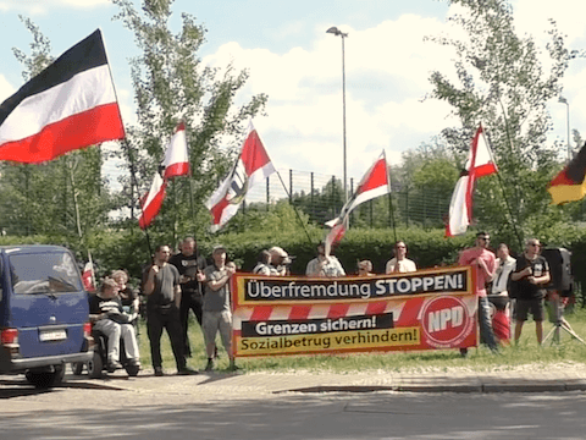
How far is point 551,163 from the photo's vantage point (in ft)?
95.2

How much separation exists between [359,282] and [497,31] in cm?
1177

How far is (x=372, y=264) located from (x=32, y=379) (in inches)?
716

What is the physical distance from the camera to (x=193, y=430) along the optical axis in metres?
11.8

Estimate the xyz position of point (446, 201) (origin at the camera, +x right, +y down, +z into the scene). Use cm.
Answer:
(568, -70, 4673)

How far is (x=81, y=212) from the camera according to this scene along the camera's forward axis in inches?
1184

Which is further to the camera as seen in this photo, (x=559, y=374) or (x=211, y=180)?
(x=211, y=180)

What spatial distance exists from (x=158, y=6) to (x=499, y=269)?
39.6 ft

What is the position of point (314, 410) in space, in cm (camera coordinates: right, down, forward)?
(23, 204, 1359)

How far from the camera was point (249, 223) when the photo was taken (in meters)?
30.3

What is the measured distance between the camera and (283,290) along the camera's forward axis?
18.6 meters

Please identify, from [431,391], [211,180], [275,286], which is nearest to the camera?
[431,391]

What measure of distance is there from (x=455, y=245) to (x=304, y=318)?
633 inches

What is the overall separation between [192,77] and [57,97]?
36.3 feet

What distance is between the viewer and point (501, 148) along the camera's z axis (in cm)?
2889

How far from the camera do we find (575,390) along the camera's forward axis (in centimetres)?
1512

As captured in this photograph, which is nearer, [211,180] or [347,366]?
[347,366]

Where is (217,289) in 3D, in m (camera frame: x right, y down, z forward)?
(-1.09, 1.00, 18.43)

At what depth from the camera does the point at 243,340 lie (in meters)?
18.3

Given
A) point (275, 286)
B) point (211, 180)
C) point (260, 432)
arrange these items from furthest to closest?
1. point (211, 180)
2. point (275, 286)
3. point (260, 432)

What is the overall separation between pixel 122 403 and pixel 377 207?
35178mm

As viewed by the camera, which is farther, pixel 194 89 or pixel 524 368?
pixel 194 89

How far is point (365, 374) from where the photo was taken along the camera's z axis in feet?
55.2
